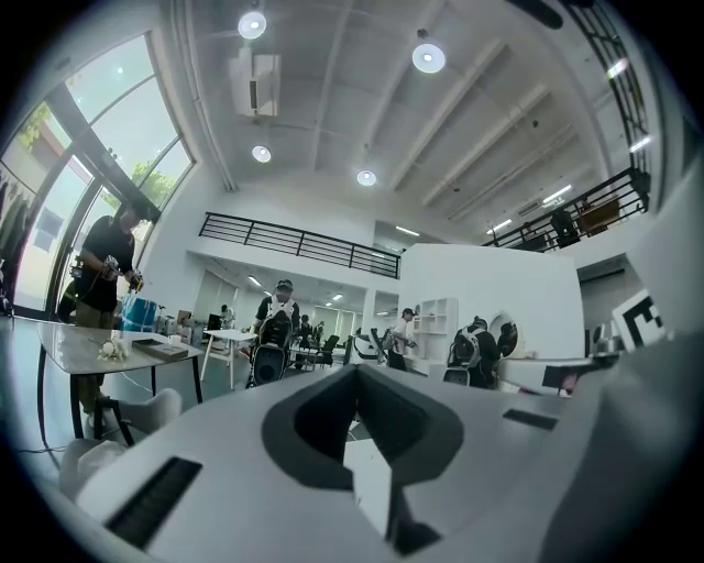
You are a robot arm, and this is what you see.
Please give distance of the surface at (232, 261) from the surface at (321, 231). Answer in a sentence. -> The surface at (321, 231) lies at a distance from the surface at (232, 261) of about 256.9 cm.
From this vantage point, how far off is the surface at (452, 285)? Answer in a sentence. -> Measured from the camera, the surface at (452, 285) is 280.0 cm away.
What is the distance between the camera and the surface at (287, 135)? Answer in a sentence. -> From the viewpoint of this photo, the surface at (287, 135) is 366.7 cm away.
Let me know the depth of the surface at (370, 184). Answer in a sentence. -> The distance from the camera to the surface at (370, 184) is 402.7 cm.
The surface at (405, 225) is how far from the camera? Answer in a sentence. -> Measured from the camera, the surface at (405, 225) is 547.9 cm away.
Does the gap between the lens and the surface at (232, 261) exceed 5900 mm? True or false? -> false
